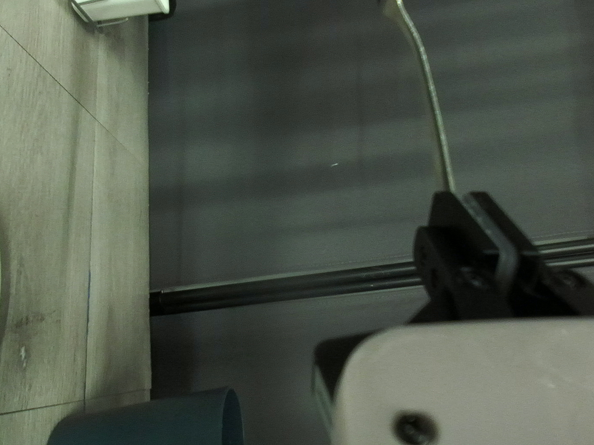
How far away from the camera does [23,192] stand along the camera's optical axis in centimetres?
37.3

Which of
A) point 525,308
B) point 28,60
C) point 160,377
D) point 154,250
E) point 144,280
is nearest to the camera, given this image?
point 525,308

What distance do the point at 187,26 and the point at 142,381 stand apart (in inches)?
23.04

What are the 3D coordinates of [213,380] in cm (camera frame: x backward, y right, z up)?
(-65.3, -12.3, -23.3)

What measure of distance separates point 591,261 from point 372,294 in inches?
12.31

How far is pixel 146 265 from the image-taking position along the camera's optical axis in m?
0.619

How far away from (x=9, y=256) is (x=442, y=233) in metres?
0.340

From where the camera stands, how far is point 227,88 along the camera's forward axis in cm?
74.7

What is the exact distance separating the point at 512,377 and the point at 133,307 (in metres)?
0.541

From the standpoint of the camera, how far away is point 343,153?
0.716 m

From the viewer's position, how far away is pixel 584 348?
80 mm

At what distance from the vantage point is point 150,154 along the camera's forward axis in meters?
0.735

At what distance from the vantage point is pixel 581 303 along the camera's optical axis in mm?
110

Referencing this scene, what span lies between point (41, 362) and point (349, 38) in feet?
2.129

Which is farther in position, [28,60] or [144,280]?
[144,280]

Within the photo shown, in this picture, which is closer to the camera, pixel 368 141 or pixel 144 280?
pixel 144 280

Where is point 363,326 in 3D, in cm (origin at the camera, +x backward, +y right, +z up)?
(-66.0, 9.7, -15.3)

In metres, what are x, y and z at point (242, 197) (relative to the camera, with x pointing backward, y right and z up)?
(-0.713, -0.087, 0.041)

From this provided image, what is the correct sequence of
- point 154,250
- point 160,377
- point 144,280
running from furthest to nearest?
point 154,250
point 160,377
point 144,280

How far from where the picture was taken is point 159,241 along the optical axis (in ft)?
2.333

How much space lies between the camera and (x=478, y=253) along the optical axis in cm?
12.5
